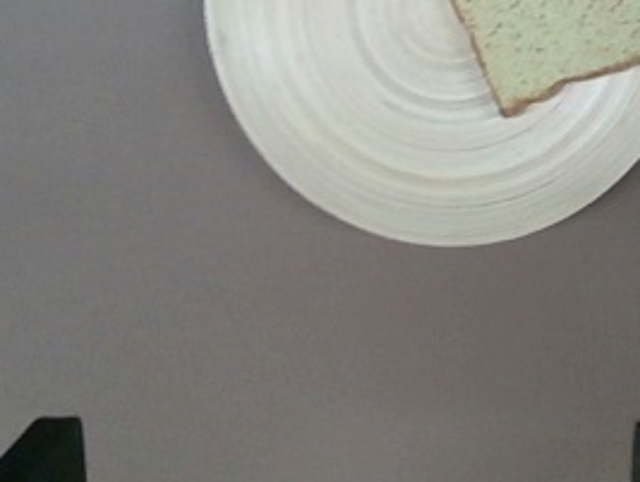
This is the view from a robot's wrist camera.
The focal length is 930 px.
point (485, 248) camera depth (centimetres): 63.1
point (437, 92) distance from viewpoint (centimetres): 59.2
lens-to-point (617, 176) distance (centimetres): 56.3
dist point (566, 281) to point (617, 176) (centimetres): 9.6
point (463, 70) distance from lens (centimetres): 58.5
